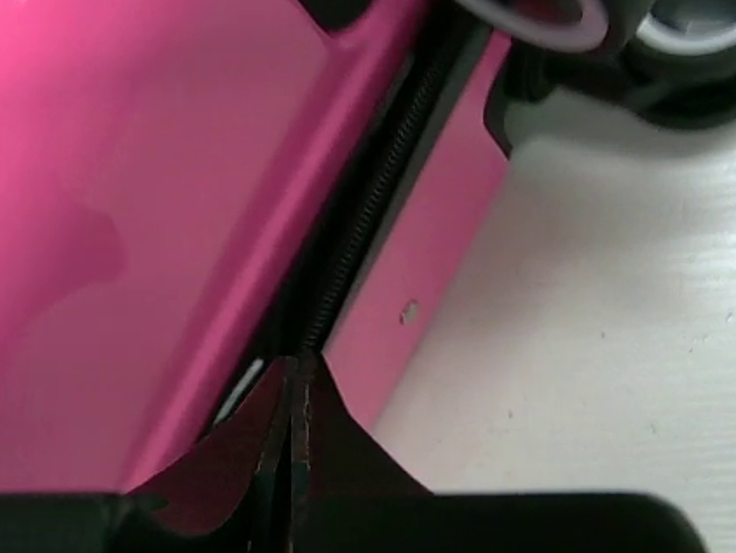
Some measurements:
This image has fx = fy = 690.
> Depth of the point at column 443, row 358 from the viewer?
approx. 29 cm
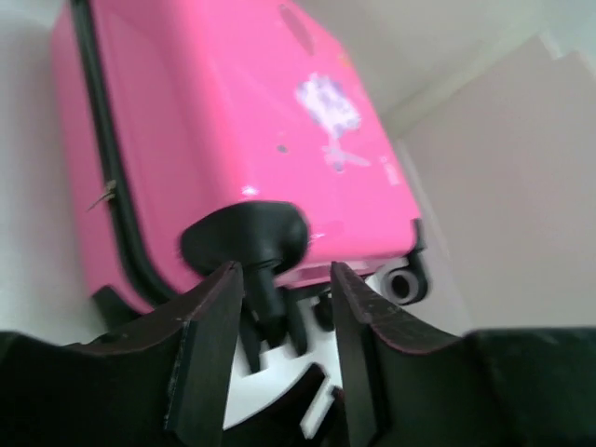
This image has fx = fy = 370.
> Depth of the point at column 115, row 314 from the viewer?
approx. 31 cm
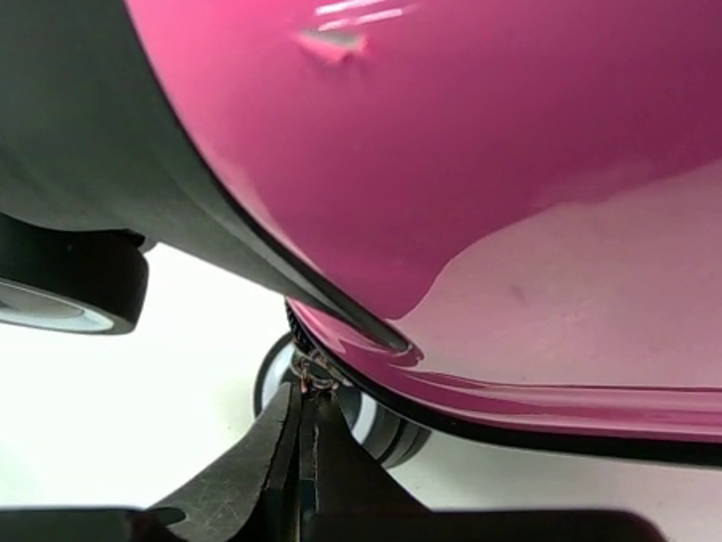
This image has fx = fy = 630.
> Depth of the point at column 131, row 434 from the viewer?
approx. 30 cm
